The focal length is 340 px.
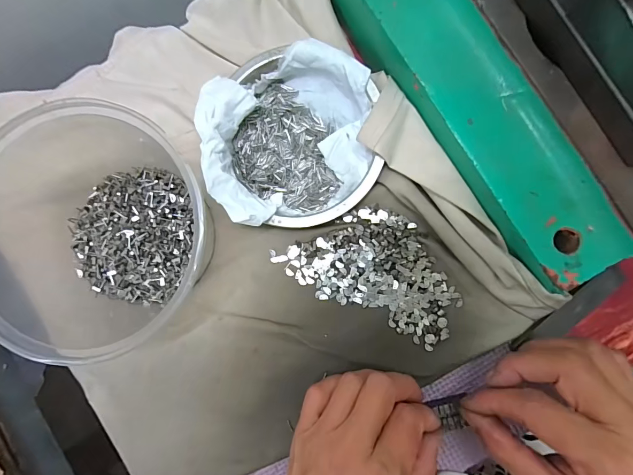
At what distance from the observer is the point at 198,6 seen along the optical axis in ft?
0.856

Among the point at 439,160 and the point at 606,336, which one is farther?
the point at 606,336

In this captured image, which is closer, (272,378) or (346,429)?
(346,429)

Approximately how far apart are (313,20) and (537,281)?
23.2cm

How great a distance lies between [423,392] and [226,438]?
146 millimetres

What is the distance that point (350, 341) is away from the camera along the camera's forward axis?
238mm

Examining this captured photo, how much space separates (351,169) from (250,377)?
0.167 m

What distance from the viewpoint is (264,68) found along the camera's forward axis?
0.239m

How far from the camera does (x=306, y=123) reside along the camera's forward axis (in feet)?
0.824

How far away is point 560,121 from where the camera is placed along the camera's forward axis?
186 millimetres

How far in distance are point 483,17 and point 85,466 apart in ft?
1.624

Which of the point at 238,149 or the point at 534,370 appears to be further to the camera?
the point at 238,149

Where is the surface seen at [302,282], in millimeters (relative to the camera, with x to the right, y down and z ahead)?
(-10, 33, 244)

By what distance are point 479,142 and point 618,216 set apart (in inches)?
3.27

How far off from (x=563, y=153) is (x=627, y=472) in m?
0.157

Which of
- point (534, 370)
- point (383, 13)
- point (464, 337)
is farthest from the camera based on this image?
point (464, 337)

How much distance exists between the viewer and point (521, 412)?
0.599 ft

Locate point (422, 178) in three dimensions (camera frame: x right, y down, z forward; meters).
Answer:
(0.069, -0.039, 0.221)

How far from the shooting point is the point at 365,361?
0.236 metres

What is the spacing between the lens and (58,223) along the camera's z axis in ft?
0.803

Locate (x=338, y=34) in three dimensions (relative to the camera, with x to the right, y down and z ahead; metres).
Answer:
(0.016, -0.146, 0.242)

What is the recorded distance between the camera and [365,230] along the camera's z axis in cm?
23.9

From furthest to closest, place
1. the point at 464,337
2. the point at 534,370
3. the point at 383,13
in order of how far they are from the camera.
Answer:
the point at 464,337
the point at 383,13
the point at 534,370
